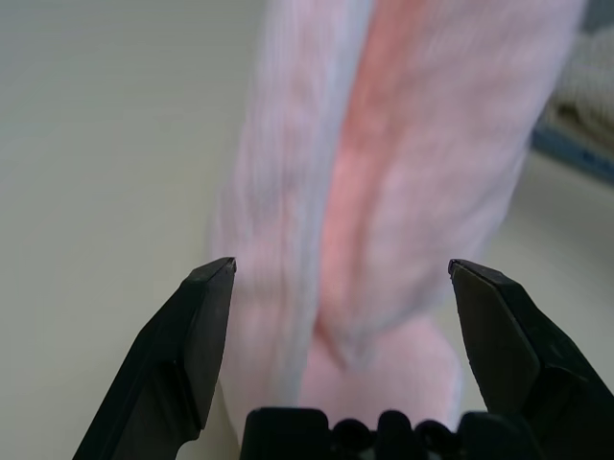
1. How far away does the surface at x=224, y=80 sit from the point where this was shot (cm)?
~41.4 centimeters
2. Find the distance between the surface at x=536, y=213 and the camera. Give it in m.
~0.322 meters
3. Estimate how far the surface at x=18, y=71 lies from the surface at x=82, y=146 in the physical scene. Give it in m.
~0.156 meters
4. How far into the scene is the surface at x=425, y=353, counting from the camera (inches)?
~8.7 inches
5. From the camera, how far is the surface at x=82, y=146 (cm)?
~32.2 centimeters
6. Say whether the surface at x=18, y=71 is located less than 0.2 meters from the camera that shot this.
no
